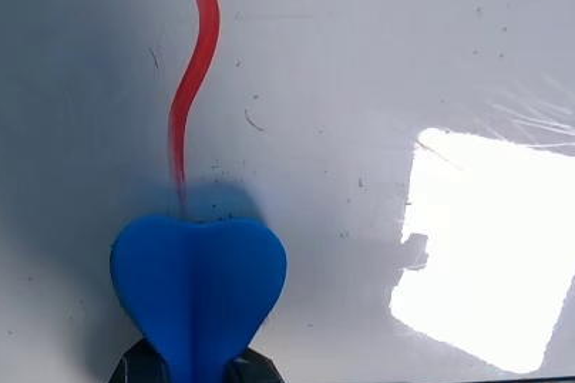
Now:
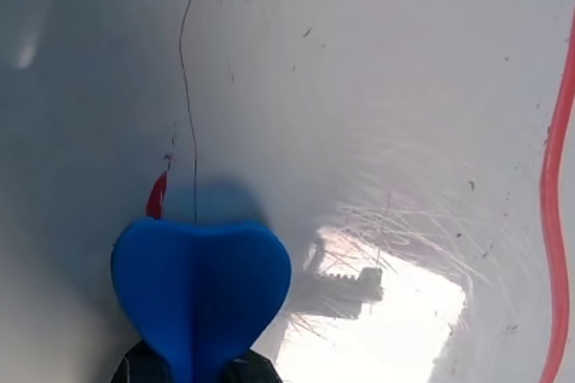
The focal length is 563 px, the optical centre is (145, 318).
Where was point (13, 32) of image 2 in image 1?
out of view
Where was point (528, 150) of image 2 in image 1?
out of view
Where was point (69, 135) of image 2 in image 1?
out of view
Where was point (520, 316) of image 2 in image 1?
out of view
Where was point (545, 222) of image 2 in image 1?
out of view
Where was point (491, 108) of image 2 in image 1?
out of view
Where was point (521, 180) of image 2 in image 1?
out of view
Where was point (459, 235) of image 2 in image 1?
out of view
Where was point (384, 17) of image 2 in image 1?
out of view
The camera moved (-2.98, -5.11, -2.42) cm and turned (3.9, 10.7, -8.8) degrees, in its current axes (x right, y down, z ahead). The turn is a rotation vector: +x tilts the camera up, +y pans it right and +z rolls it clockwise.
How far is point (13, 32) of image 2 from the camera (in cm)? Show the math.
Same point in image 1: out of view, so can't triangulate
Estimated depth ≈ 11.1 cm
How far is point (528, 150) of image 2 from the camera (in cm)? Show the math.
Same point in image 1: out of view, so can't triangulate
Estimated depth ≈ 11.9 cm
